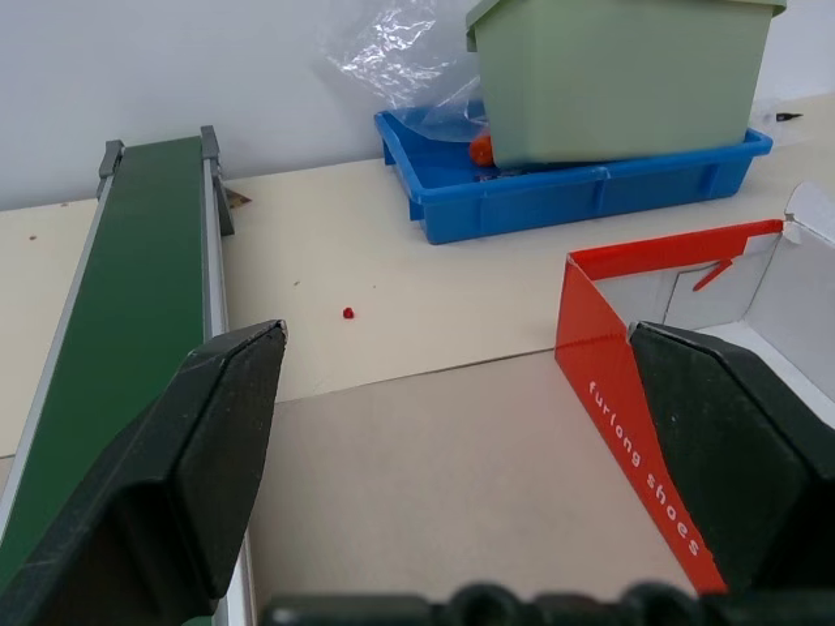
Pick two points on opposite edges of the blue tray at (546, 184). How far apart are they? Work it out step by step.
True span ≈ 33.9 cm
Endpoints: (399, 177), (733, 193)
Apparent span = √((733 - 399)² + (193 - 177)²) = 334 px
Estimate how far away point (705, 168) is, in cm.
48.6
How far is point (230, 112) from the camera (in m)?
0.592
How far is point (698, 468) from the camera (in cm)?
7.8
